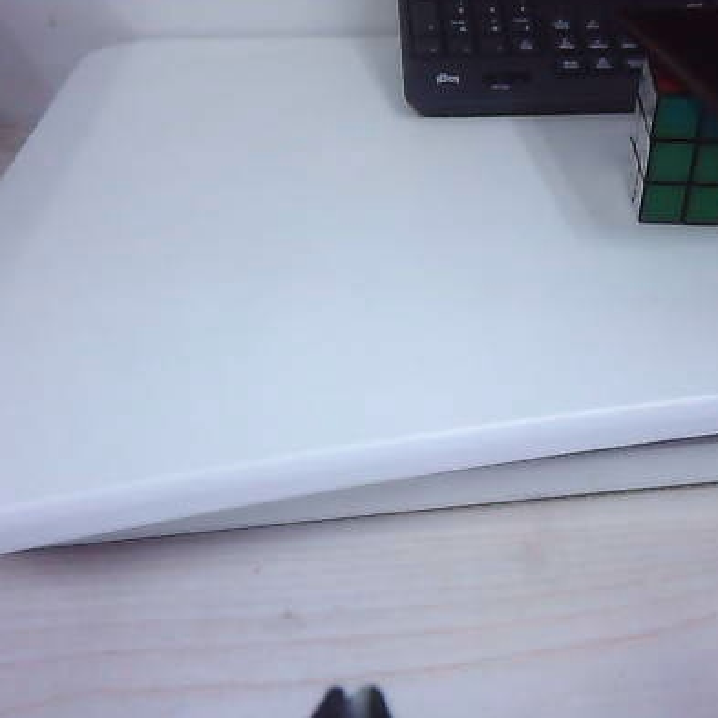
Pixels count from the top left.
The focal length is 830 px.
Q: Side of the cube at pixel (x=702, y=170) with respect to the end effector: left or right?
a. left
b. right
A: b.
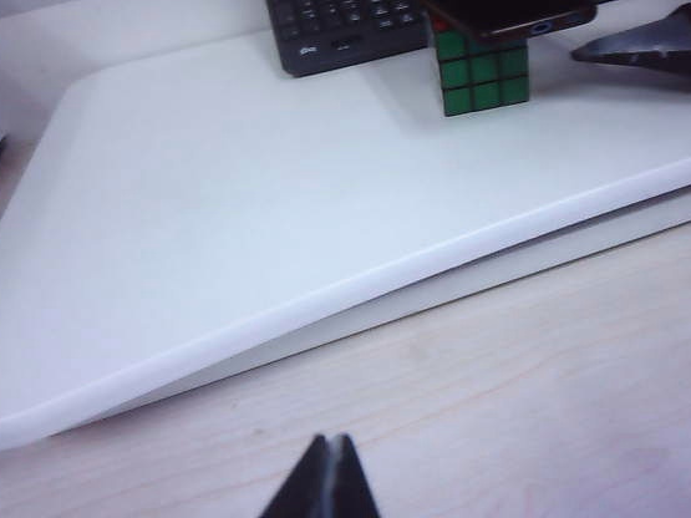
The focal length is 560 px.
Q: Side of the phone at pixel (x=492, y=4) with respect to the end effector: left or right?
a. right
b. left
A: a.
